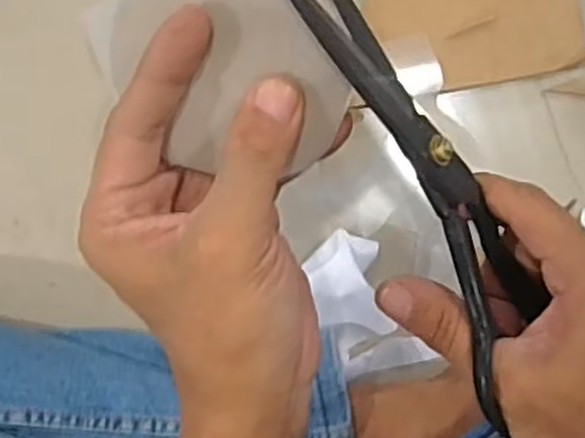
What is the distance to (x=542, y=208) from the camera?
0.967ft

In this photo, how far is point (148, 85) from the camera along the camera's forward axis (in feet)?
0.900

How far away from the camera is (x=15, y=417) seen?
1.571ft

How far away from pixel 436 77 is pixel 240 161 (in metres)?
0.276

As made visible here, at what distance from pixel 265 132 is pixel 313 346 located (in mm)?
90

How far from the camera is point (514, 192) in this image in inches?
11.97

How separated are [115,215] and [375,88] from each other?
0.336 ft

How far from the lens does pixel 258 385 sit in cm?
28.2

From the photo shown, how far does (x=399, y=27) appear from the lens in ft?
1.695

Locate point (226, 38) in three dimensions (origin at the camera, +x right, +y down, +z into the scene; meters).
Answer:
(-0.022, -0.064, 0.282)

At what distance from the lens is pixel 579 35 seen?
0.506 meters

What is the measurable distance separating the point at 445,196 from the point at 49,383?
0.976 feet

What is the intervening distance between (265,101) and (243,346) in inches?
3.41

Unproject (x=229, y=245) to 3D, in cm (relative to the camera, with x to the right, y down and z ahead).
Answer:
(-2.0, 0.9, 26.8)

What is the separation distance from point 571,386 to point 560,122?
0.935 ft

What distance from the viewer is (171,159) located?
1.009ft

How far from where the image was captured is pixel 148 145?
286mm

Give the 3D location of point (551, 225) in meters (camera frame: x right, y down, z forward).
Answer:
(0.099, 0.002, 0.290)
